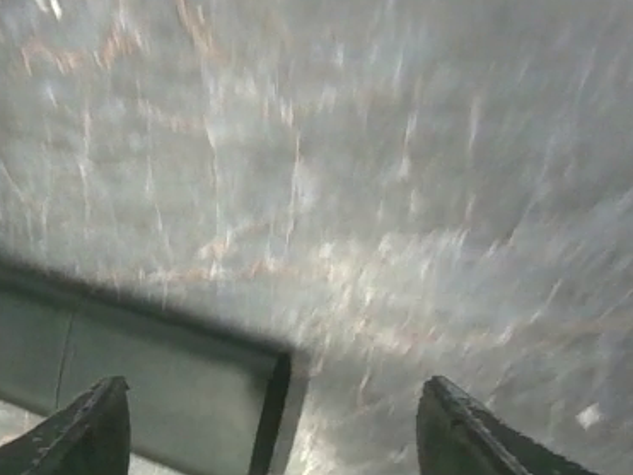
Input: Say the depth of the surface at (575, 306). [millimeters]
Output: About 166 millimeters.
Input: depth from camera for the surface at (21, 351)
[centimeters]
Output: Maybe 20 centimeters.
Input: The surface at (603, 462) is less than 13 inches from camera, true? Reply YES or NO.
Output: YES.
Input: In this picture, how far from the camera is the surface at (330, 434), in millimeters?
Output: Looks like 184 millimeters.
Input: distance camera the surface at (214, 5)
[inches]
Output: I'd estimate 8 inches.
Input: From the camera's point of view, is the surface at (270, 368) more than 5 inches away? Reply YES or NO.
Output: YES.
